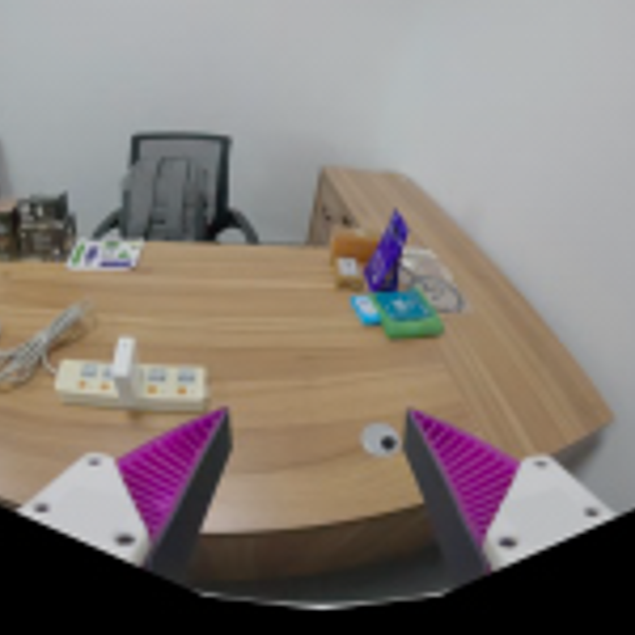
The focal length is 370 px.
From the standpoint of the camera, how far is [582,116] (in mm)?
748

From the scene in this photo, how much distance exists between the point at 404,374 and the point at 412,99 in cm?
154.9

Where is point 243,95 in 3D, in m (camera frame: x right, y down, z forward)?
(-0.384, -1.114, 1.610)

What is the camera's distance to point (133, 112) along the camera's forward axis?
4.927 ft

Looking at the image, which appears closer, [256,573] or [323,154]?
[256,573]

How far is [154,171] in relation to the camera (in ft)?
3.87

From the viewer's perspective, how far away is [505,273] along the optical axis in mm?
1188

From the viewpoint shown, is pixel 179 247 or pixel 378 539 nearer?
pixel 378 539

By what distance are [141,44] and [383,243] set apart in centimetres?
156.6

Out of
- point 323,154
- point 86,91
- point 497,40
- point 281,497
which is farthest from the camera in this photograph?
point 323,154

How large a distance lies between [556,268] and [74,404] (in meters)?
1.26

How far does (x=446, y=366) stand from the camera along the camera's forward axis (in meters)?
0.76

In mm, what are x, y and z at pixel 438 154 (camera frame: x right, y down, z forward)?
(551, -728, 1503)

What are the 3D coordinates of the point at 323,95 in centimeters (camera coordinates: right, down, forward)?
(3.1, -116.7, 170.8)

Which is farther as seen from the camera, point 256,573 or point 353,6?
point 353,6

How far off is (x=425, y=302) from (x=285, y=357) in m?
0.38

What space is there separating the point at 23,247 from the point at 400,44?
199.9 centimetres

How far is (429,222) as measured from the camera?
1344mm

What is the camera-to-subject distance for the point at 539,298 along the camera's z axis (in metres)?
1.04

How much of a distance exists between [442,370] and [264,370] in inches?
14.40

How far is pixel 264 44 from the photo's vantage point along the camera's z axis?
1.45 m

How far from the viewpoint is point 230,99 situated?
1609mm

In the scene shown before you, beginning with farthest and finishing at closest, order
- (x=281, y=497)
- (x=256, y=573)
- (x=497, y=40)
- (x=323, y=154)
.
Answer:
(x=323, y=154)
(x=497, y=40)
(x=256, y=573)
(x=281, y=497)
